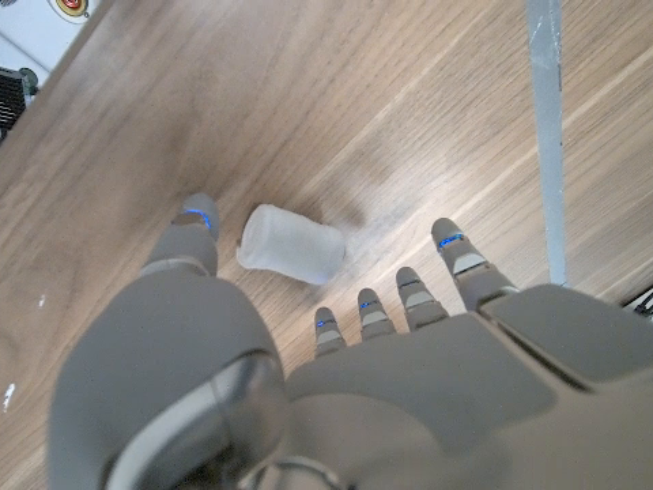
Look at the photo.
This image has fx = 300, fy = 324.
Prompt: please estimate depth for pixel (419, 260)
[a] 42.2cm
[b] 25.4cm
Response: [b] 25.4cm

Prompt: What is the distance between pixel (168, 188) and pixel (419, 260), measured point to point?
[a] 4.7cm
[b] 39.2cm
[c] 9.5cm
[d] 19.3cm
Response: [d] 19.3cm

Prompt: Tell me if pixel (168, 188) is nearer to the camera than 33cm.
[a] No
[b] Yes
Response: [b] Yes

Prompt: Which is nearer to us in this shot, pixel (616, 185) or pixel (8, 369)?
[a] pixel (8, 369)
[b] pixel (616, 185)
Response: [a] pixel (8, 369)

